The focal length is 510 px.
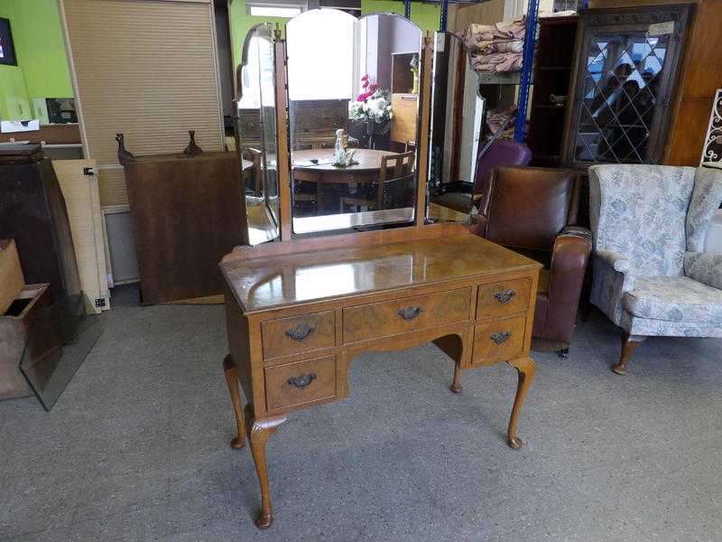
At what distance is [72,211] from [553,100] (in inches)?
136

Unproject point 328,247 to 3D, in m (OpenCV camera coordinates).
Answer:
(-0.12, -0.09, 1.99)

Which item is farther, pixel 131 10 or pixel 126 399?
pixel 131 10

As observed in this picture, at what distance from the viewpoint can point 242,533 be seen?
1.73 meters

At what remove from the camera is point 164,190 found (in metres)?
3.26

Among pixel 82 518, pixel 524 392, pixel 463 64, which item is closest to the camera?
pixel 82 518

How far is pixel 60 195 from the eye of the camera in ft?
9.96

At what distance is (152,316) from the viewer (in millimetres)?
3314

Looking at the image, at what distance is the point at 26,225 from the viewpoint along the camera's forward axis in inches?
111

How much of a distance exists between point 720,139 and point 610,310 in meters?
1.44

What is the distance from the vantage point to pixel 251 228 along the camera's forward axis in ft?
7.74

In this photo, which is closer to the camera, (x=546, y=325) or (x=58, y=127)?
(x=546, y=325)

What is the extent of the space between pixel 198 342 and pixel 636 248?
2615mm

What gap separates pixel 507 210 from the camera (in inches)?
125

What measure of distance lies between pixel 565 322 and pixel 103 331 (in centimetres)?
267

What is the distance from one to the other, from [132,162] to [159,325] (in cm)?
102

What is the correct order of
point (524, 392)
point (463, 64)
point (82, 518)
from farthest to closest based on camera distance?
point (463, 64) > point (524, 392) > point (82, 518)

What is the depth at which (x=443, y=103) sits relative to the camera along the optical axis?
2.24 m

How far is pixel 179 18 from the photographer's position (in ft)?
10.8

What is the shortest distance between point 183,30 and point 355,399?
8.44ft

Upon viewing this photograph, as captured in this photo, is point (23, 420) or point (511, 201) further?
point (511, 201)

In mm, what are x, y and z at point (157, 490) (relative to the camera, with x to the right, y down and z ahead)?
(-749, 809, 1893)

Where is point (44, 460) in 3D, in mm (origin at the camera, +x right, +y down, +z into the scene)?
(-1258, 752, 2045)
